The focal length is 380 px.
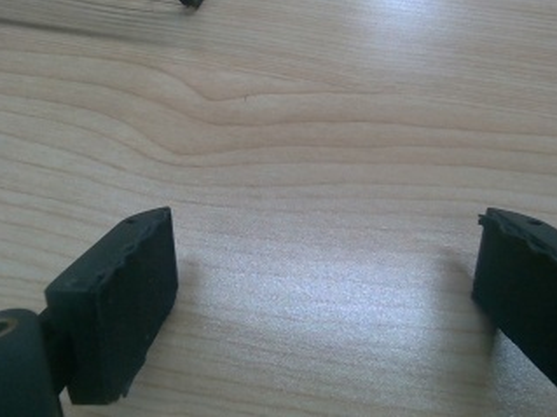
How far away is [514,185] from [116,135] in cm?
13.1

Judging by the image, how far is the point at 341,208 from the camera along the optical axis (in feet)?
0.373

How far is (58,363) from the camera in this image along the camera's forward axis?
0.059 m

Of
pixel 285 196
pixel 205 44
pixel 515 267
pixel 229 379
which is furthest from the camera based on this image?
pixel 205 44

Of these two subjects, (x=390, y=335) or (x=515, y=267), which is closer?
(x=515, y=267)

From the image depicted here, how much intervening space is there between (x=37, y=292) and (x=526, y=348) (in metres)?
0.118

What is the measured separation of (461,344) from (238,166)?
81mm

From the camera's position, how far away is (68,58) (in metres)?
0.149

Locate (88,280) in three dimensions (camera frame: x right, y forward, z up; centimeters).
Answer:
(-3.1, 6.2, -1.2)

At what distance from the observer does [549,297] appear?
2.55 inches

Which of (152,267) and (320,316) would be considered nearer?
(152,267)

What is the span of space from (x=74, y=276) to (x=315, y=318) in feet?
0.192

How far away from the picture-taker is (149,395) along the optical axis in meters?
0.092

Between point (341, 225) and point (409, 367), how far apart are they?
0.041 m

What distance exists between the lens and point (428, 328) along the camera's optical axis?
0.097 meters

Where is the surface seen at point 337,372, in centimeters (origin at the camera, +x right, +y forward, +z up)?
(1.5, 9.3, -4.0)

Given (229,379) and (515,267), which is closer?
(515,267)

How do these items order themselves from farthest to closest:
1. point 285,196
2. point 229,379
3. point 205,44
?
point 205,44
point 285,196
point 229,379

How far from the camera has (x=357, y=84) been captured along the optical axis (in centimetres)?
13.8

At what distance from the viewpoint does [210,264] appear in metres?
0.107

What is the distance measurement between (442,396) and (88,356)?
78mm

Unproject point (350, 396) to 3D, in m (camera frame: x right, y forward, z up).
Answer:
(0.017, 0.090, -0.045)

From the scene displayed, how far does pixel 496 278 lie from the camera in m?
0.078
